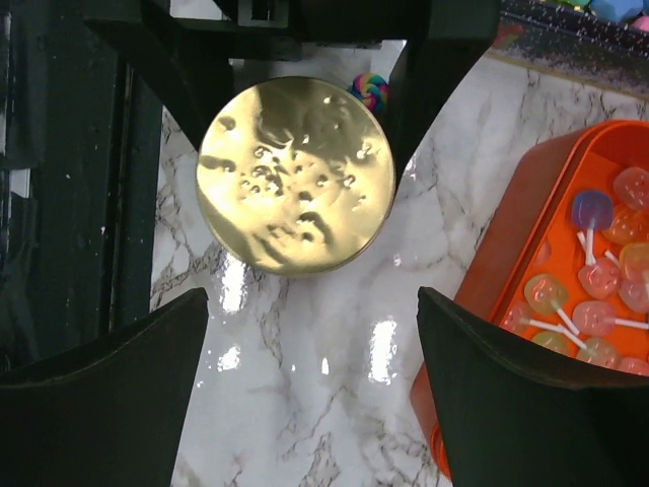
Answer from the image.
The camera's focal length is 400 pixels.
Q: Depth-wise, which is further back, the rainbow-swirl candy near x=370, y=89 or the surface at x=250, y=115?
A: rainbow-swirl candy near x=370, y=89
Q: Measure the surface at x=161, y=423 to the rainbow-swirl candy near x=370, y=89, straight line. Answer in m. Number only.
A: 0.187
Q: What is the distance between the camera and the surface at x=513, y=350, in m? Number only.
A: 0.087
